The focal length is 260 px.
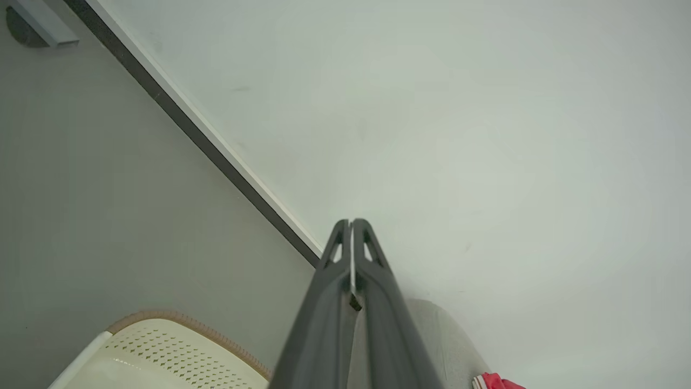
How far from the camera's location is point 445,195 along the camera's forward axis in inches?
24.33

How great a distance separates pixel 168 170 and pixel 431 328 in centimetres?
67.3

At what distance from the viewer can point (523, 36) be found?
42.7cm

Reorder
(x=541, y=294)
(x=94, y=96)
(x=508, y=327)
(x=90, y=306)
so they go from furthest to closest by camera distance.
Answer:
(x=508, y=327) > (x=541, y=294) > (x=94, y=96) > (x=90, y=306)

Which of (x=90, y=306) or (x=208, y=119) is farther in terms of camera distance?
(x=208, y=119)

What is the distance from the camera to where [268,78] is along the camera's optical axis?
0.524 meters

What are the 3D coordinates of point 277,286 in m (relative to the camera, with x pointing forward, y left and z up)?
(0.672, 0.174, -0.206)

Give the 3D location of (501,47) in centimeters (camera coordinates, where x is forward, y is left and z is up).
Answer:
(44.2, -27.0, 27.3)

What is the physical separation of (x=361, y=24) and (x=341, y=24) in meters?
0.036

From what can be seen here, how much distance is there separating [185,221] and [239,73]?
0.321 metres

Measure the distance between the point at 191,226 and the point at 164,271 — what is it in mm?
107

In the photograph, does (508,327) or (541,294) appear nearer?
(541,294)

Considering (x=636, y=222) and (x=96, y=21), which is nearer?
(x=96, y=21)

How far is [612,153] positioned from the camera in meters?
0.508

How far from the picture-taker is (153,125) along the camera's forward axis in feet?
1.819

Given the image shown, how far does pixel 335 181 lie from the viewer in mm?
640

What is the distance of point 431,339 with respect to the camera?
0.573m

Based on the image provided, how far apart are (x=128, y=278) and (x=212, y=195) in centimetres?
24.9

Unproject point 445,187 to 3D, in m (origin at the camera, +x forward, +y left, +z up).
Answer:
(0.607, -0.231, 0.043)

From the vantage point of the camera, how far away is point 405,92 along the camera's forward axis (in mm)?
505

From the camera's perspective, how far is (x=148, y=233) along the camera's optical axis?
468mm

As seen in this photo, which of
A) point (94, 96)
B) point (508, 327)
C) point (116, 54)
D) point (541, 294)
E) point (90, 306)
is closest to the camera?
point (90, 306)

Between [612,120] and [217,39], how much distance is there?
772mm
